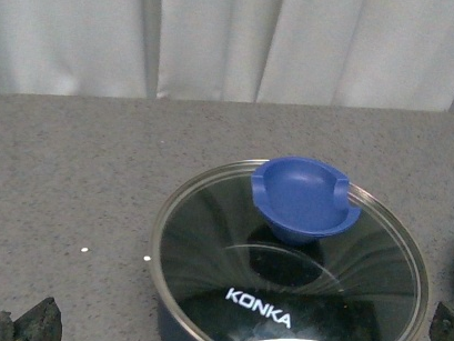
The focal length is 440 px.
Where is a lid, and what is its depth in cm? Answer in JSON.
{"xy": [262, 296], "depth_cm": 24.3}
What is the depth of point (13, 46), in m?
0.498
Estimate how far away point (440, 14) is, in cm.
48.8
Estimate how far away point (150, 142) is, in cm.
48.1
